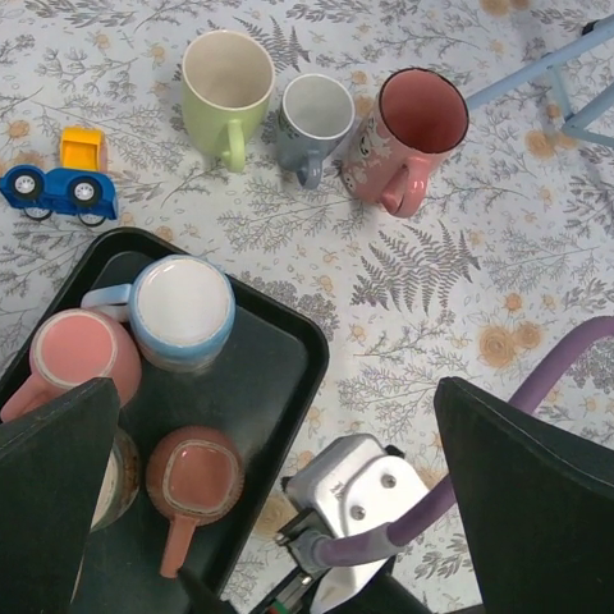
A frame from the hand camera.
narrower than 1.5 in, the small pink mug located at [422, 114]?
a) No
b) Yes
a) No
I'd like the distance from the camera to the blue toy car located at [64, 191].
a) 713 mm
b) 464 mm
b) 464 mm
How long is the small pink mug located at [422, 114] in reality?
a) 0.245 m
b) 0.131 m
b) 0.131 m
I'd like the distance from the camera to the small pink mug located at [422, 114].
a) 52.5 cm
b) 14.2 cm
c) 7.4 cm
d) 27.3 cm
a) 52.5 cm
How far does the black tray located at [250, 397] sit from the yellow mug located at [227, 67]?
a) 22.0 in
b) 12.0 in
b) 12.0 in
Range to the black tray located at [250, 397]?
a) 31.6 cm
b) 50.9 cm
b) 50.9 cm
